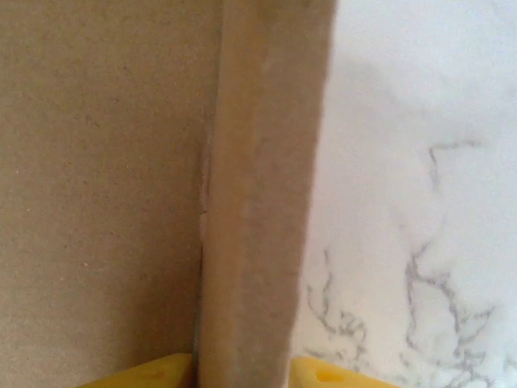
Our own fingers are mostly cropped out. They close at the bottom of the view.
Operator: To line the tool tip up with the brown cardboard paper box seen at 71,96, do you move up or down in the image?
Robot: up
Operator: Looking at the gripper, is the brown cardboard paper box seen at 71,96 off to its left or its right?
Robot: left
